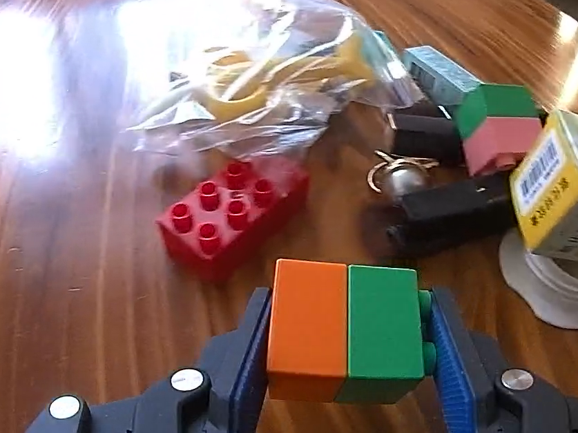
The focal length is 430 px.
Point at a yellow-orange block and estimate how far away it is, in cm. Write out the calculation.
Position in the image: (306, 355)
Opposite edges: (269, 328), (346, 332)
Size in the image = √((346 − 269)² + (332 − 328)²) = 77 px
Physical size ≈ 1.8 cm
Depth = focal length × physical size ÷ size in the image = 430 × 1.8 ÷ 77 = 10.1 cm
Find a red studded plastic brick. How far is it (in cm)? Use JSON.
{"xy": [214, 228], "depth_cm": 15.6}
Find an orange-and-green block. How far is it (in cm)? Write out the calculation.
Position in the image: (344, 327)
Opposite edges: (270, 328), (423, 339)
Size in the image = √((423 − 270)² + (339 − 328)²) = 153 px
Physical size ≈ 3.7 cm
Depth = focal length × physical size ÷ size in the image = 430 × 3.7 ÷ 153 = 10.4 cm
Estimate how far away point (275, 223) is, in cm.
18.2
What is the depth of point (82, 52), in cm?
28.9
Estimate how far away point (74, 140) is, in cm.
21.2
